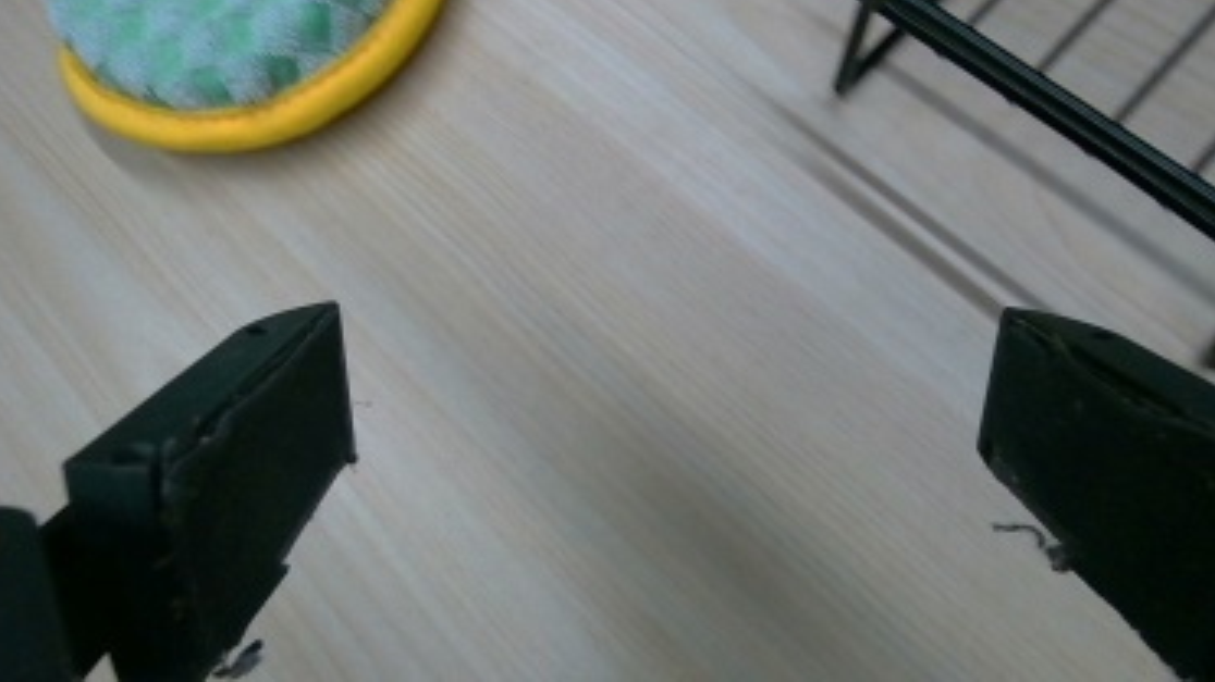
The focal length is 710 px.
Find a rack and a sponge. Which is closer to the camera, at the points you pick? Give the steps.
Rack: pixel (909, 4), depth ≈ 14.5 cm
Sponge: pixel (240, 8), depth ≈ 17.8 cm
Depths: 14.5 < 17.8
Answer: rack
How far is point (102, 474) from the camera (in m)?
0.057
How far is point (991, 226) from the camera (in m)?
0.176
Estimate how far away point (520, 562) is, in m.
0.162
